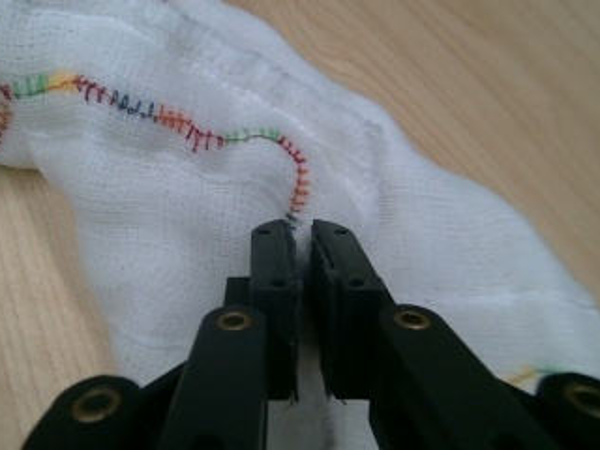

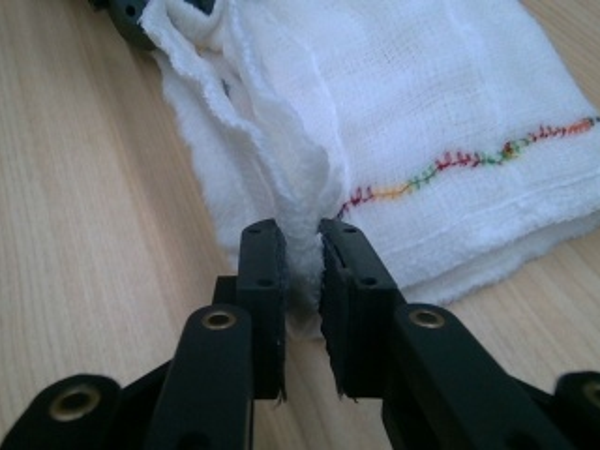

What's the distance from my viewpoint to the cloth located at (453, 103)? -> Roughly 12.0 cm
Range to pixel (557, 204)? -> Roughly 10.9 cm
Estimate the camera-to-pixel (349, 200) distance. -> Roughly 11.8 cm
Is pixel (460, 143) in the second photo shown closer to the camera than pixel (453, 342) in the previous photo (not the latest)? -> No
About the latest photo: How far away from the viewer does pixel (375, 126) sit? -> Roughly 12.5 cm
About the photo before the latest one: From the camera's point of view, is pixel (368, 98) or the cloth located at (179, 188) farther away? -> Pixel (368, 98)
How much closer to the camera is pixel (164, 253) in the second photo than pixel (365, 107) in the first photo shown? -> 2.7 cm
